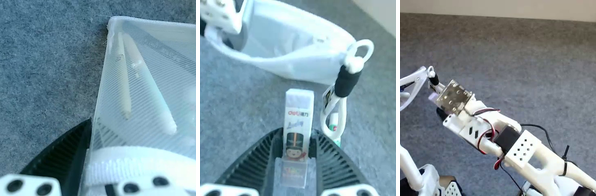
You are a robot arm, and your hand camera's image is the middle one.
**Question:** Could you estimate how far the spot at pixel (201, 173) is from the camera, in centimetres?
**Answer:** about 24.0 centimetres

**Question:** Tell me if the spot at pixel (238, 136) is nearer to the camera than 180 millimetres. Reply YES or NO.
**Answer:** NO

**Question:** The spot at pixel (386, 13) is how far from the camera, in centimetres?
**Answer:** about 46.0 centimetres

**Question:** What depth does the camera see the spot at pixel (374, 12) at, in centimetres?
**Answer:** about 48.9 centimetres

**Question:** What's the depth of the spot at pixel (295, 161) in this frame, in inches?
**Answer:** about 4.9 inches

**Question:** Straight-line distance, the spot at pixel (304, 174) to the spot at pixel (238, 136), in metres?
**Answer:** about 0.172 metres

